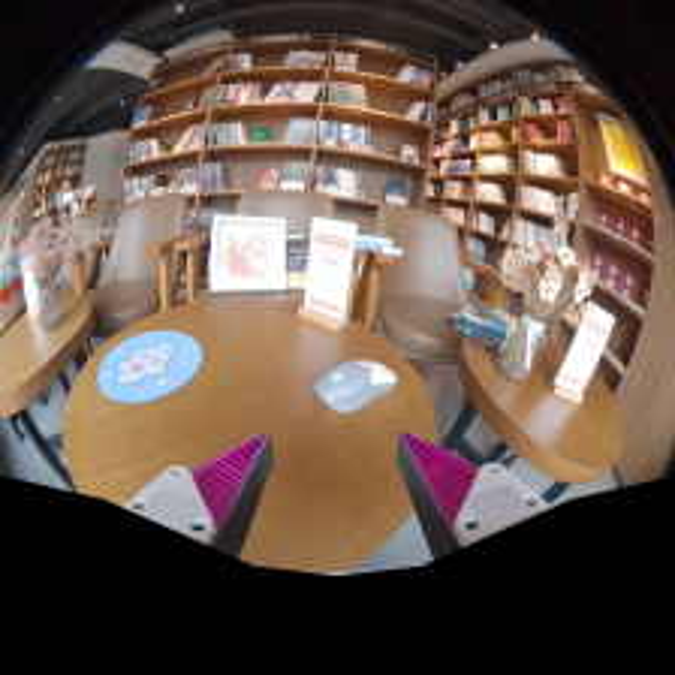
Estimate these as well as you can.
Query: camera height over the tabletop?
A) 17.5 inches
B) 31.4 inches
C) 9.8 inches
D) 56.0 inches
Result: C
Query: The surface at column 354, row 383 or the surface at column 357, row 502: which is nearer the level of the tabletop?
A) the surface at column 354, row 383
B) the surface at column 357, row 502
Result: B
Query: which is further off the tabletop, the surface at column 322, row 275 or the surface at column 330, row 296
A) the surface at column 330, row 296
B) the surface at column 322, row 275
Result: B
